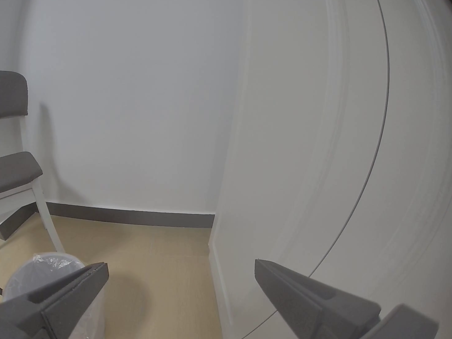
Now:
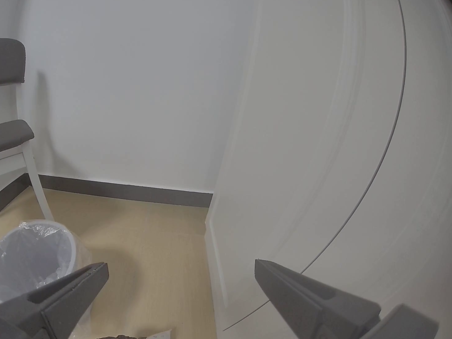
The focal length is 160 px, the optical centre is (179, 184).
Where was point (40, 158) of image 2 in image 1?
[46, 187]
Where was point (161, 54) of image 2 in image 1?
[158, 86]
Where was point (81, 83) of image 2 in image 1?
[83, 115]
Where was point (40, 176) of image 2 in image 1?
[47, 204]
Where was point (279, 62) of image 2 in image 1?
[268, 98]
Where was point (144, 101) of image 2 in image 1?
[144, 131]
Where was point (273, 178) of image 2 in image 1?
[266, 210]
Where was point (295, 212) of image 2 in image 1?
[284, 243]
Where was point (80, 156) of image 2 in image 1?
[85, 184]
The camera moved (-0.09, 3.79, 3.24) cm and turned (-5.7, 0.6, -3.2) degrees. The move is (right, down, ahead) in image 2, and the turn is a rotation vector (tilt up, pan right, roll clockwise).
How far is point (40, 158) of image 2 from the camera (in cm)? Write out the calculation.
In image 1: (46, 187)
Lens distortion: too large to triangulate
Estimated depth ≈ 69.7 cm
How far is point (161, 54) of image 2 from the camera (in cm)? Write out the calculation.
In image 1: (158, 86)
Lens distortion: too large to triangulate
Estimated depth ≈ 49.4 cm
